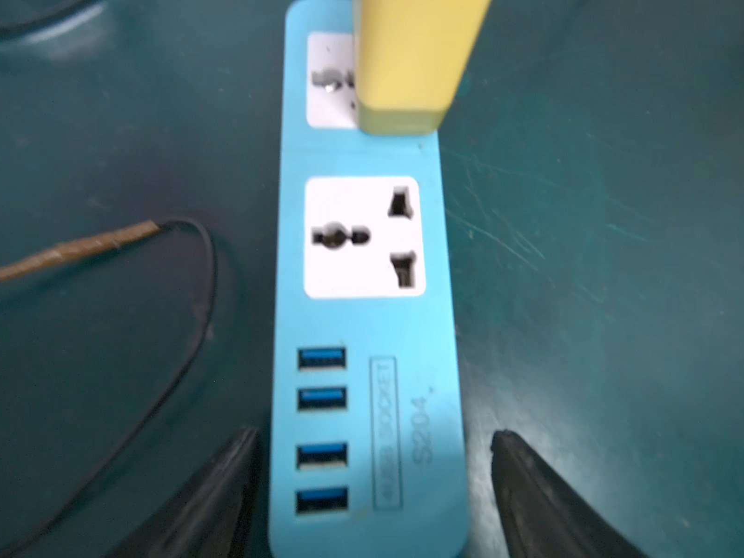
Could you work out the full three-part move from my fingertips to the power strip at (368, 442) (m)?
0.003 m left, 0.018 m up and 0.011 m back.
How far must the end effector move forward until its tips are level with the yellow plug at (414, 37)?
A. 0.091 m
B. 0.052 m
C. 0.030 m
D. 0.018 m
D
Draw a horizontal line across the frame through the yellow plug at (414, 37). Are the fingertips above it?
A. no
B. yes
A
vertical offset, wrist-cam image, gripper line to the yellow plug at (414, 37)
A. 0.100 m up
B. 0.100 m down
A
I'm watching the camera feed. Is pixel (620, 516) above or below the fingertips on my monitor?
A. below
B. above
A
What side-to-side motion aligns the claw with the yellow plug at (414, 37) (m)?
0.008 m right.
